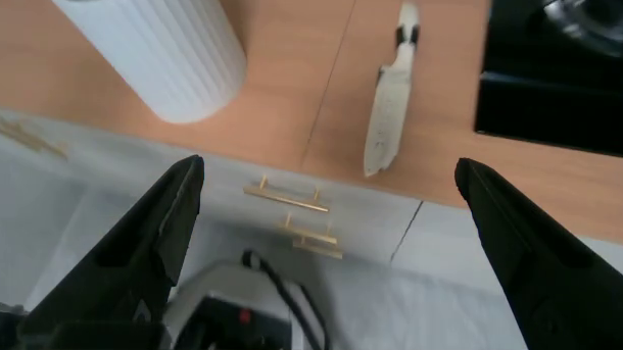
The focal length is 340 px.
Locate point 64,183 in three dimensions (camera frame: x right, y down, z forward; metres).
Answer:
(-0.960, 0.032, 1.272)

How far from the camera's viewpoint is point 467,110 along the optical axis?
1.318ft

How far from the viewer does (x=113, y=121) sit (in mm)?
465

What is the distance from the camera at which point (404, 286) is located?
1.060 m

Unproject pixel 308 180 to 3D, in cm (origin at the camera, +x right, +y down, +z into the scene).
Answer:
(-0.3, 0.7, 41.4)

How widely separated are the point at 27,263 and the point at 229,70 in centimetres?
132.0

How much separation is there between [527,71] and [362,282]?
2.737ft

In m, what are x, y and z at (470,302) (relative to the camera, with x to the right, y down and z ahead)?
(0.488, 0.393, 1.019)

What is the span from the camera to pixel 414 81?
42.5cm

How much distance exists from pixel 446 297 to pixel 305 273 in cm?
45.1

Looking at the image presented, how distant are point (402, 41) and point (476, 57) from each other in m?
0.097

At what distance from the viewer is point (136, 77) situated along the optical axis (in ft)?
1.143

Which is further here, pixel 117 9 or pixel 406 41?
pixel 406 41

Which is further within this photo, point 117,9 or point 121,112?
point 121,112

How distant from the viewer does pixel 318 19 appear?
0.483 m

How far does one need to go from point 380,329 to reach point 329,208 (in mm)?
678

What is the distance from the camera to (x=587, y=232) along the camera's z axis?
34.0cm

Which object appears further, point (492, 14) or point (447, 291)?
point (447, 291)

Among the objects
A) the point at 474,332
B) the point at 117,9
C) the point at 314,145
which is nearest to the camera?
the point at 117,9

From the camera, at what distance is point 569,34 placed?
0.416 m

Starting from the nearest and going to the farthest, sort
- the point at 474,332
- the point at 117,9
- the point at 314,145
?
1. the point at 117,9
2. the point at 314,145
3. the point at 474,332

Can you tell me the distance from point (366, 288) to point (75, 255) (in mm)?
1122

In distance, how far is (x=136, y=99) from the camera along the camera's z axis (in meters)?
0.474
